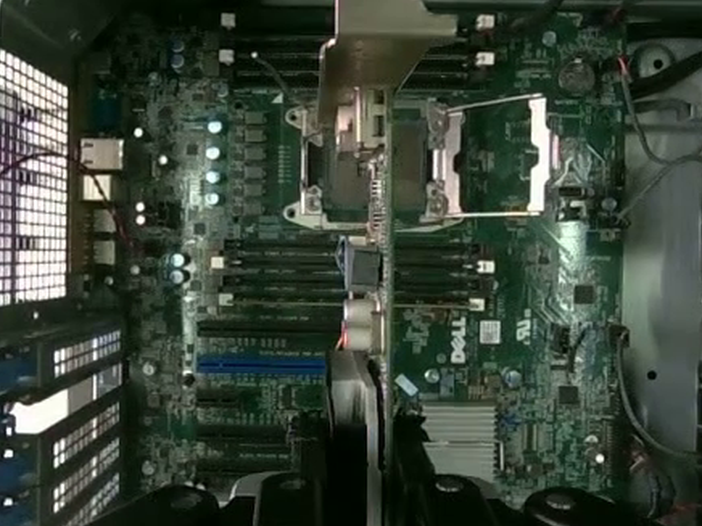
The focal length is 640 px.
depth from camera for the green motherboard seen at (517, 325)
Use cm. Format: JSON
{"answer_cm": 36.7}

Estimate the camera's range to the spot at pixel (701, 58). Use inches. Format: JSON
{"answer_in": 14.7}

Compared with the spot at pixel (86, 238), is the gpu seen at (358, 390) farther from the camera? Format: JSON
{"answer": false}

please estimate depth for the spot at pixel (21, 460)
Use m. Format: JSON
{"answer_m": 0.257}

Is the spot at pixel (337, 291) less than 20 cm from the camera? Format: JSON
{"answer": false}

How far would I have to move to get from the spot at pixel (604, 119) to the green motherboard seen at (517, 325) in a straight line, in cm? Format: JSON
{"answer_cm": 12.8}

